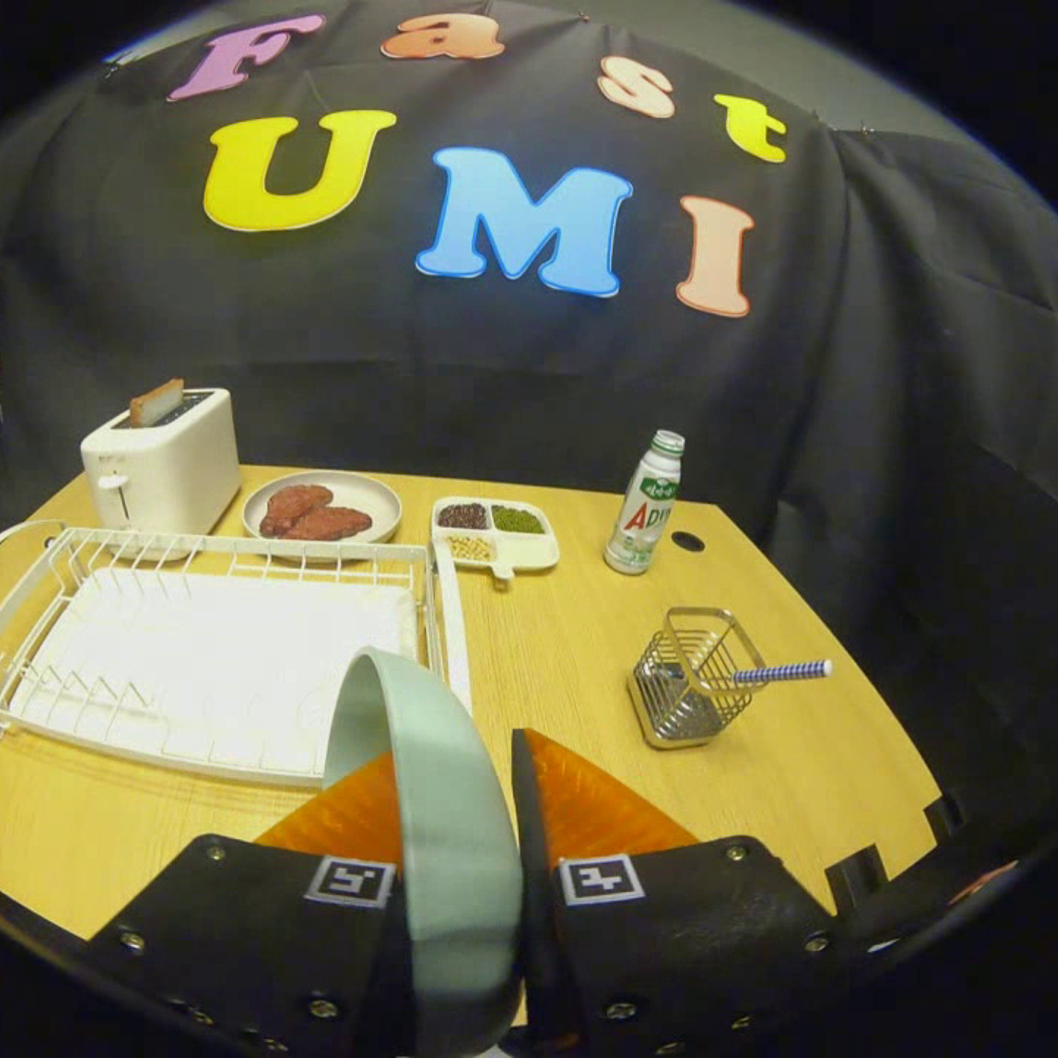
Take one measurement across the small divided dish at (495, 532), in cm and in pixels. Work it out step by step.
Actual size: about 15.6 cm
Opposite edges: (432, 534), (557, 545)
Size in pixels = sqrt((557 - 432)^2 + (545 - 534)^2) = 125 px
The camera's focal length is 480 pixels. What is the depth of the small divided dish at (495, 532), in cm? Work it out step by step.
Depth = focal length * actual size / size in pixels = 480 * 15.6 / 125 = 59.9 cm
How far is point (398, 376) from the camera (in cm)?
75.4
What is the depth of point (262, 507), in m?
0.568
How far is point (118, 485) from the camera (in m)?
0.368
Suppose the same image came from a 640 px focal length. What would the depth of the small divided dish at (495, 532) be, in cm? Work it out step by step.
Depth = focal length * actual size / size in pixels = 640 * 15.6 / 125 = 79.9 cm
